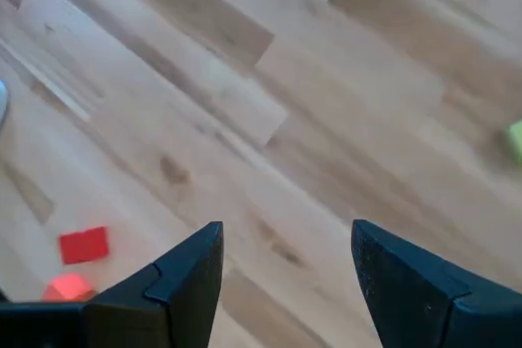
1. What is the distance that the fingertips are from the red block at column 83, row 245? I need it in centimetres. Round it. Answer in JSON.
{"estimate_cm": 29}
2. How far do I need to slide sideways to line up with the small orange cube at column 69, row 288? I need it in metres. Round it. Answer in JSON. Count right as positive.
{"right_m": -0.20}
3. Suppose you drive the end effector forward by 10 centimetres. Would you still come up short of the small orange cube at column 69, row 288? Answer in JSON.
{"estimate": true}
